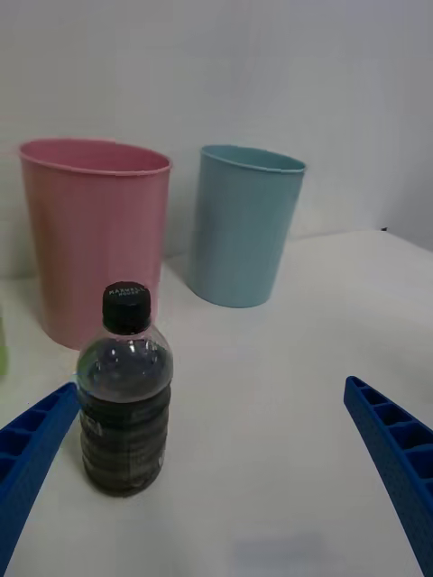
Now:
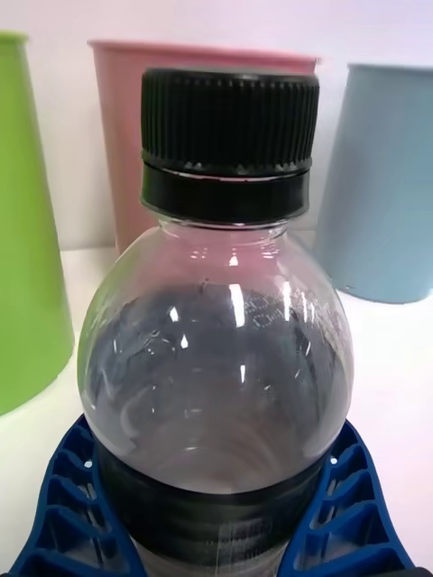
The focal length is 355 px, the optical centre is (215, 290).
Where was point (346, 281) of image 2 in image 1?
[211, 294]
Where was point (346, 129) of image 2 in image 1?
[201, 192]
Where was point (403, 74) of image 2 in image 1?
[229, 165]
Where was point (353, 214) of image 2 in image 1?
[210, 249]
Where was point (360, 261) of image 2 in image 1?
[218, 280]
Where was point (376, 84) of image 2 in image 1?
[215, 168]
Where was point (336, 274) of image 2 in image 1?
[204, 290]
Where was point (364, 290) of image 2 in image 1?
[223, 300]
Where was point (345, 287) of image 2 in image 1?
[211, 298]
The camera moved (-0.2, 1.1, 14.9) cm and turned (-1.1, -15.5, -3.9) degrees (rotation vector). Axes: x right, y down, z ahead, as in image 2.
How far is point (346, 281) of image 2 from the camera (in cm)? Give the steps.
In image 1: (211, 294)
Lens distortion: small
With the camera's turn undone = (211, 294) rotated by (1.1, 15.5, 3.9) degrees = (309, 290)
Parallax in x = 309 − 346 = -37 px
Pixels from centre = 309 − 215 = 94 px
Depth = (focal length × move right − pixels from centre × move ahead) / parallax = (355 × (-0.2) − 94 × 14.9) / (-37) = (-71 − 1400.6) / (-37) = -1471.6 / (-37) = 39.8 cm
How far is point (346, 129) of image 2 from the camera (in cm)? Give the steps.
In image 1: (201, 192)
Lens distortion: small
With the camera's turn undone = (201, 192) rotated by (1.1, 15.5, 3.9) degrees = (306, 184)
Parallax in y = 184 − 129 = 55 px
Pixels from centre = 184 − 290 = -106 px
Depth = (focal length × move down − pixels from centre × move ahead) / parallax = (355 × 1.1 − (-106) × 14.9) / 55 = (390.5 − (-1579.4)) / 55 = 1969.9 / 55 = 35.8 cm
